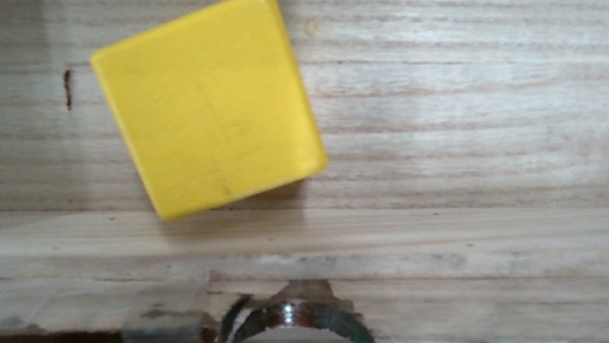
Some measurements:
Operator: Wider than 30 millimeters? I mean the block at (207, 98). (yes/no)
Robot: yes
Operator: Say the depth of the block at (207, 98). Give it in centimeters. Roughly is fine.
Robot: Looks like 12 centimeters.
